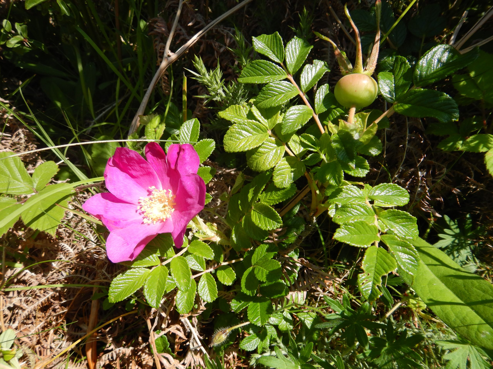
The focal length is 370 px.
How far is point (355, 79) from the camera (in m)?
0.224
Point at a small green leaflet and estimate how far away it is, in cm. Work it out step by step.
Location: (374, 271)
Endpoints: (366, 298), (382, 248)
Apparent size = sqrt((382 - 366)^2 + (298 - 248)^2) = 52 px
Physical size: about 3.0 cm
Depth = focal length * physical size / apparent size = 370 * 3.0 / 52 = 21.3 cm
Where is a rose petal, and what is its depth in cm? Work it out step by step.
Location: (187, 204)
Endpoints: (175, 245), (195, 174)
Apparent size = sqrt((195 - 175)^2 + (245 - 174)^2) = 74 px
Physical size: about 4.8 cm
Depth = focal length * physical size / apparent size = 370 * 4.8 / 74 = 24.0 cm
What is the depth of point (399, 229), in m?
0.223
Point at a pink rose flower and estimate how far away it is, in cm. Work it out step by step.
Location: (147, 197)
Endpoints: (106, 240), (194, 151)
Apparent size = sqrt((194 - 106)^2 + (240 - 151)^2) = 125 px
Physical size: about 8.9 cm
Depth = focal length * physical size / apparent size = 370 * 8.9 / 125 = 26.3 cm
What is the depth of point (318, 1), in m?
0.313
